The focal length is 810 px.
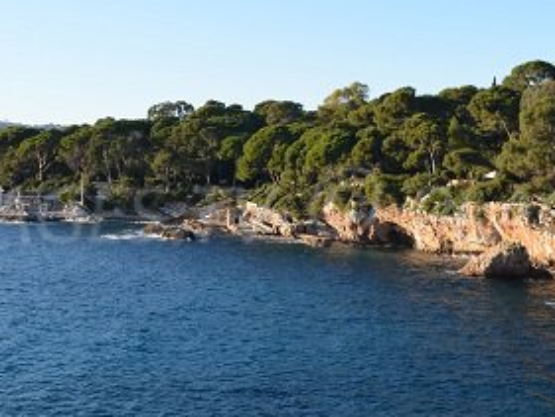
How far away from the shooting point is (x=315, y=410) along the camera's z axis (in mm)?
47574

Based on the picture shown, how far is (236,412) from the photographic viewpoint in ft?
157

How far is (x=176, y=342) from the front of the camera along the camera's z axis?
6454 cm

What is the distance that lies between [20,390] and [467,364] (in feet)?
96.4

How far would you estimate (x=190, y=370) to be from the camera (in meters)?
56.7

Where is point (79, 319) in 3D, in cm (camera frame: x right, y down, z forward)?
(-1692, 979, 7386)

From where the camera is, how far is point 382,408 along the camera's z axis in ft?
156

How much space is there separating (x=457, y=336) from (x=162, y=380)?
2385 cm

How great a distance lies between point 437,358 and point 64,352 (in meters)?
27.5

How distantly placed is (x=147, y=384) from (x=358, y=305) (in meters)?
28.2

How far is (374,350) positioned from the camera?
199 feet

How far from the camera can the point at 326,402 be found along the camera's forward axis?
4894 centimetres

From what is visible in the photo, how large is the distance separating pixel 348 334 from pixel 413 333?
538 cm

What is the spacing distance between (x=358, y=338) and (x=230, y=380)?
45.8ft

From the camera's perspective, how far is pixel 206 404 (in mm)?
49385

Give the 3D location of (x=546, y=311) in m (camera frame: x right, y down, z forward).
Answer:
(24.61, 9.43, 71.19)

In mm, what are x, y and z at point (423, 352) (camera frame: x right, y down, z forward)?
(10962, 10856, 59411)

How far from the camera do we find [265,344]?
6333 centimetres
